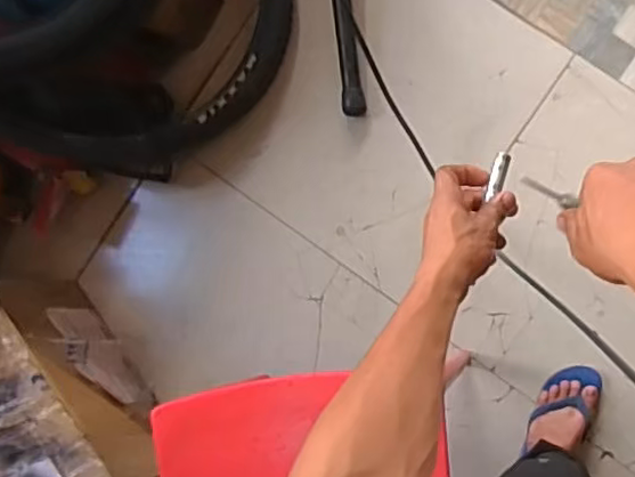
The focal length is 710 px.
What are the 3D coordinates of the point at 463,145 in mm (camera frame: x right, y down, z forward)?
(291, -179, 1374)

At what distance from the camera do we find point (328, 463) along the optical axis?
40.8 cm

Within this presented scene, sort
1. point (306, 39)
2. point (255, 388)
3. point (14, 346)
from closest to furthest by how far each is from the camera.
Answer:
point (255, 388)
point (14, 346)
point (306, 39)

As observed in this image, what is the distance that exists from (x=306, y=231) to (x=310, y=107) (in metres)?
0.243

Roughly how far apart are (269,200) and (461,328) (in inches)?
18.57

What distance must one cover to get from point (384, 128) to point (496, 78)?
23.9 cm

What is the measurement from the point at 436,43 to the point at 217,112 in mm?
447

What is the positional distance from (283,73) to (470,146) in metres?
0.399

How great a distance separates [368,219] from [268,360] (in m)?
0.345

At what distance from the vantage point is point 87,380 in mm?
1313

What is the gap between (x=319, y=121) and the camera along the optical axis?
145.6 cm

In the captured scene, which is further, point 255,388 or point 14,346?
point 14,346

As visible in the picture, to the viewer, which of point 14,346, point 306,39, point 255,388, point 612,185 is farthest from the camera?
point 306,39

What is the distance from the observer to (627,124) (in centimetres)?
128.8

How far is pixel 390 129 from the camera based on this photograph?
1.412m

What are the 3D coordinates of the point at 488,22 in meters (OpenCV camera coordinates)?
(0.343, -0.420, 1.402)

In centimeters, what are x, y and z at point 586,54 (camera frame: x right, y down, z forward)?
(52.3, -35.4, 134.0)

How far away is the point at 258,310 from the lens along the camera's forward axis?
146.4cm

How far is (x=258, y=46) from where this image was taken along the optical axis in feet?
4.810

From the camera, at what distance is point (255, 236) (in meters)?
1.490

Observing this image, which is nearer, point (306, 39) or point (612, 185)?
point (612, 185)

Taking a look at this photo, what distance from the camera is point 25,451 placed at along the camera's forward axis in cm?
121.5

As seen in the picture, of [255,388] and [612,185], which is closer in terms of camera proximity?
[612,185]
